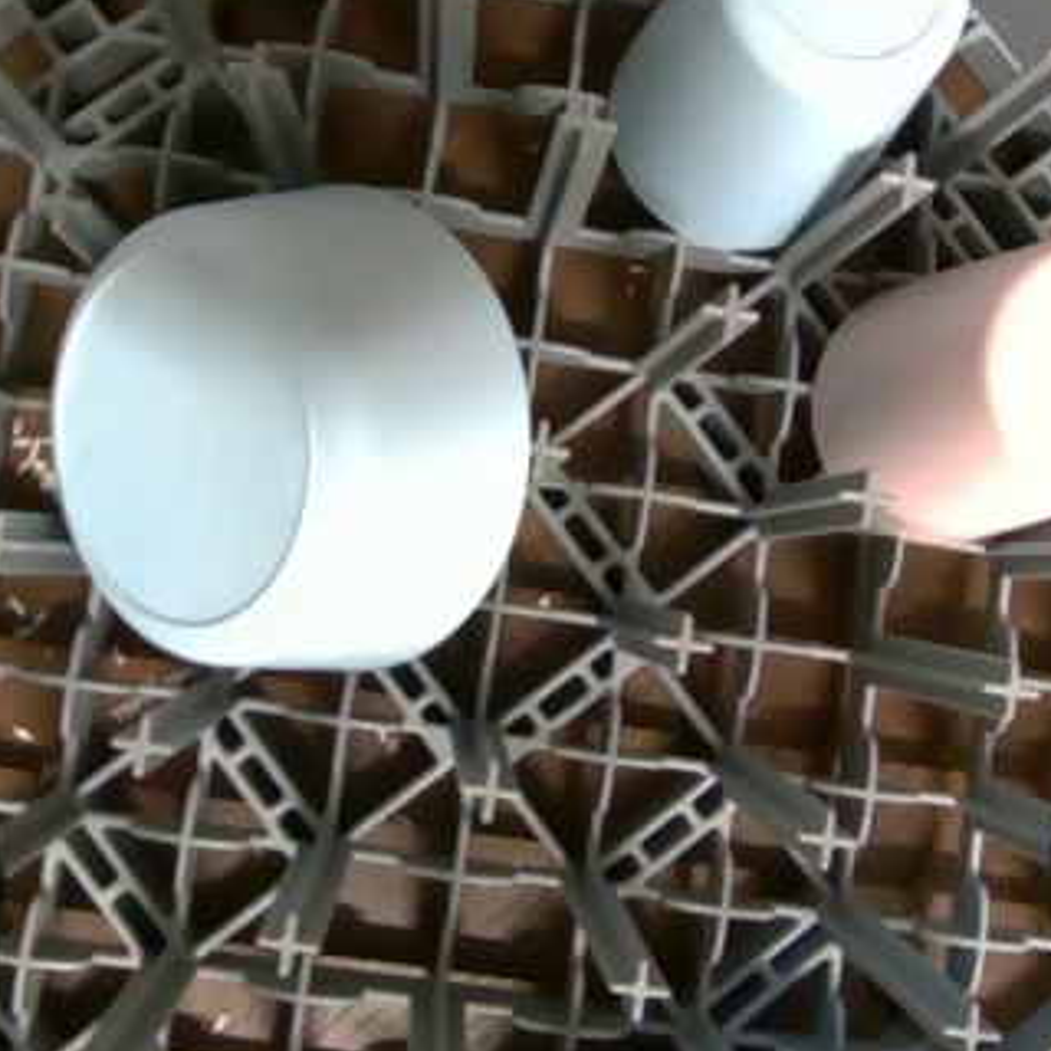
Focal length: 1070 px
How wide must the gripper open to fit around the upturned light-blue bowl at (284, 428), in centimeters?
11.0 centimeters
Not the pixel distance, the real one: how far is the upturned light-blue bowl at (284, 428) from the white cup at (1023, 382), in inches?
6.0 inches
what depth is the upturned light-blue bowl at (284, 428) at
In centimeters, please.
20.8 centimeters
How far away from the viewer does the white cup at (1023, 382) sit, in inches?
8.7 inches
